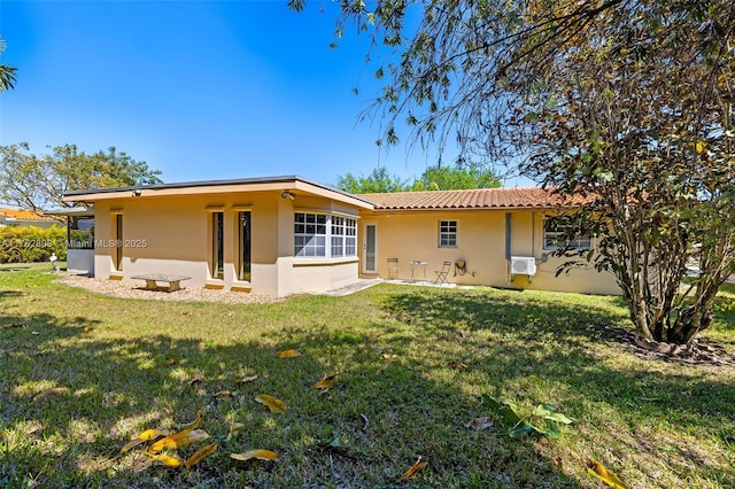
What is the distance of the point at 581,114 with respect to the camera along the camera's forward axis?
529cm

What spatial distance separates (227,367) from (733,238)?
23.1 ft

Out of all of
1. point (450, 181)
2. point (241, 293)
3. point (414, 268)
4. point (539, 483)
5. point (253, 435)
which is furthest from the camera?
point (450, 181)

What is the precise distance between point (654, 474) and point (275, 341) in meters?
4.81

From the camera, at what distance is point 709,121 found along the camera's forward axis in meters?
4.96

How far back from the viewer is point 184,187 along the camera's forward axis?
1023 cm

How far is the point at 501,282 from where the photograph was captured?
13.0m

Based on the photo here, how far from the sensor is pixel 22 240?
1992 centimetres

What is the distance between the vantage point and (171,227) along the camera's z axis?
1151 centimetres

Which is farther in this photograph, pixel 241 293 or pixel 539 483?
pixel 241 293

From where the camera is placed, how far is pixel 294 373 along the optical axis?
4.18m

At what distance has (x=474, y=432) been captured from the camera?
9.46 feet

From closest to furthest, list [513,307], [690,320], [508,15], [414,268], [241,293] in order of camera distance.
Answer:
1. [508,15]
2. [690,320]
3. [513,307]
4. [241,293]
5. [414,268]

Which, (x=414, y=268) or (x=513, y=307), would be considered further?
(x=414, y=268)

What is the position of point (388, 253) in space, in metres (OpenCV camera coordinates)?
(0.95, 0.38, 14.88)

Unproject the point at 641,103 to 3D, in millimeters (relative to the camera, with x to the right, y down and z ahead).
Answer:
(4040, -2075, 4934)

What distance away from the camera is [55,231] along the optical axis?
22.4 m

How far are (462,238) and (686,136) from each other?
9101 millimetres

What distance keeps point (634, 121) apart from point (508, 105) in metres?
2.02

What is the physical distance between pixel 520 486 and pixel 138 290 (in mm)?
11715

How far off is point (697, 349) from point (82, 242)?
2140cm

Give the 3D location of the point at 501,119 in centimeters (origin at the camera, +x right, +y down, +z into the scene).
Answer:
(195, -182, 488)

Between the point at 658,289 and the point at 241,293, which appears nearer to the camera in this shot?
the point at 658,289
